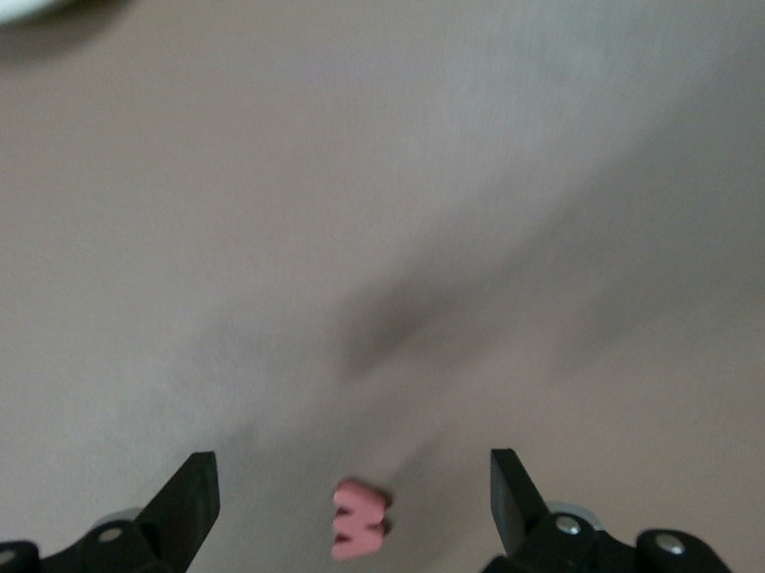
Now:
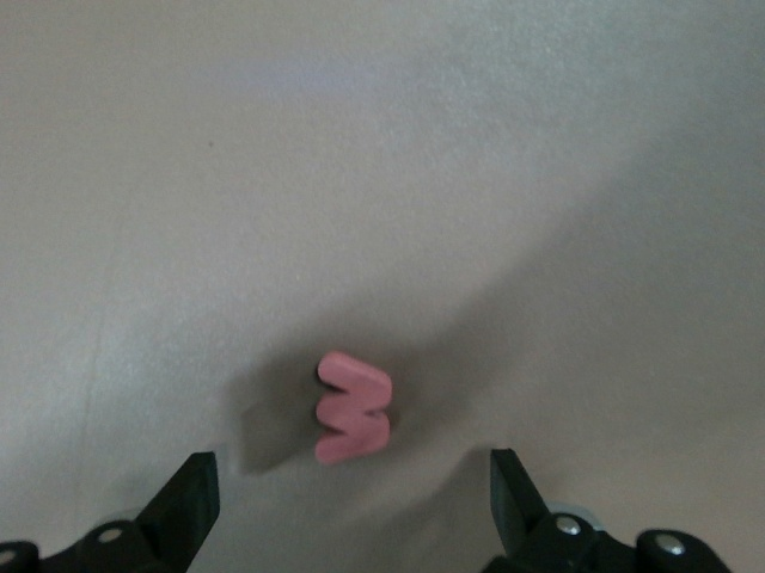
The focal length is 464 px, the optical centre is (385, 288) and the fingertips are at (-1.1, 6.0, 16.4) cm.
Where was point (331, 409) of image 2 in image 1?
[342, 524]
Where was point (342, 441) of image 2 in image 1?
[350, 545]
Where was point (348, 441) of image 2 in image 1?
[354, 545]
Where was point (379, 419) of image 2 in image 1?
[376, 530]
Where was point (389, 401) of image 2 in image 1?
[383, 517]
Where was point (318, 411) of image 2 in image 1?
[333, 526]
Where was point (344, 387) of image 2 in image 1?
[351, 510]
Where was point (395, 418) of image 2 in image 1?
[389, 526]
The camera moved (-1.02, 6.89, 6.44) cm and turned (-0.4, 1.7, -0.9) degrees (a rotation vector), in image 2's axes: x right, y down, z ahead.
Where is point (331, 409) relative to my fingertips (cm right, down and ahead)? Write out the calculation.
In image 1: (342, 524)
Lens distortion: small
With the camera's turn undone = (342, 524) rotated by (0.4, -1.7, 0.9) degrees = (325, 520)
Parallax in y = 520 - 409 = 111 px
Pixels from centre = 520 - 288 = 232 px
Depth = (focal length * move down - pixels from centre * move ahead) / parallax = (464 * 6.89 - 232 * 6.44) / 111 = (3196.96 - 1494.08) / 111 = 1702.88 / 111 = 15.3 cm
Right of the camera = (x - centre x) * depth / focal length = (331 - 385) * 15.3 / 464 = -1.8 cm
Down from the camera = (y - centre y) * depth / focal length = (409 - 288) * 15.3 / 464 = 4.0 cm
Offset = (right, down, depth) - fingertips = (-1.8, 4.0, 15.3) - (-1.1, 6.0, 16.4) = (-0.7, -2.0, -1.1) cm
Between the fingers? no
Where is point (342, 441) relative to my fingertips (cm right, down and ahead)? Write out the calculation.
In image 1: (350, 545)
Lens distortion: small
With the camera's turn undone = (350, 545) rotated by (0.4, -1.7, 0.9) degrees = (332, 541)
Parallax in y = 541 - 441 = 100 px
Pixels from centre = 541 - 288 = 253 px
Depth = (focal length * move down - pixels from centre * move ahead) / parallax = (464 * 6.89 - 253 * 6.44) / 100 = (3196.96 - 1629.32) / 100 = 1567.64 / 100 = 15.7 cm
Right of the camera = (x - centre x) * depth / focal length = (342 - 385) * 15.7 / 464 = -1.5 cm
Down from the camera = (y - centre y) * depth / focal length = (441 - 288) * 15.7 / 464 = 5.2 cm
Offset = (right, down, depth) - fingertips = (-1.5, 5.2, 15.7) - (-1.1, 6.0, 16.4) = (-0.4, -0.8, -0.7) cm
Between the fingers? yes
